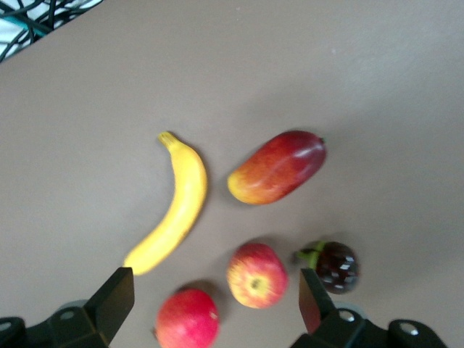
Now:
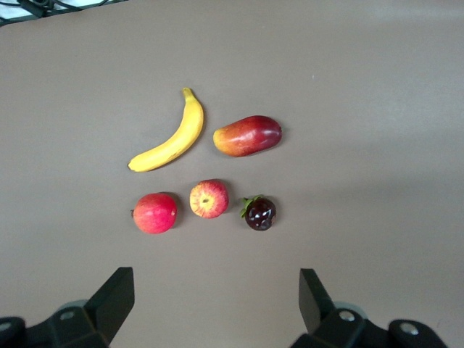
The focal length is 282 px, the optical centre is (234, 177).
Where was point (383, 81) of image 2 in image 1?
[432, 21]
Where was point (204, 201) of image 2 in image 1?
[253, 286]
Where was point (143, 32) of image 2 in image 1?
[74, 80]
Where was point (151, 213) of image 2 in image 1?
[183, 330]
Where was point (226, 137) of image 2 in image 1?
[250, 182]
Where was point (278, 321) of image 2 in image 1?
out of view
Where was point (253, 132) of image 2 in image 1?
[286, 161]
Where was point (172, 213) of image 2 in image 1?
[212, 315]
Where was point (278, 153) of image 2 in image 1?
[323, 173]
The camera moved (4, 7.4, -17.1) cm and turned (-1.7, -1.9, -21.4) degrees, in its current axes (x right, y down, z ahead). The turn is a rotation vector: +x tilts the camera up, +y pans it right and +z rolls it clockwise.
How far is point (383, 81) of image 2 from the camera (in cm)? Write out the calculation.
Match in image 1: (432, 21)
Lens distortion: small
With the camera's turn undone = (432, 21) rotated by (1.7, 1.9, 21.4) degrees = (496, 94)
Disparity in x = 496 - 383 = 113 px
Pixels from centre = 496 - 234 = 262 px
Depth = (focal length * move right - pixels from centre * move ahead) / disparity = (282 * 4 - 262 * (-17.1)) / 113 = (1128 - (-4480.2)) / 113 = 5608.2 / 113 = 49.6 cm
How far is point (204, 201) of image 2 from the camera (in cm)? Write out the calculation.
Match in image 1: (253, 286)
Lens distortion: small
With the camera's turn undone = (253, 286) rotated by (1.7, 1.9, 21.4) degrees = (223, 278)
Disparity in y = 278 - 201 = 77 px
Pixels from centre = 278 - 177 = 101 px
Depth = (focal length * move down - pixels from centre * move ahead) / disparity = (282 * 7.4 - 101 * (-17.1)) / 77 = (2086.8 - (-1727.1)) / 77 = 3813.9 / 77 = 49.5 cm
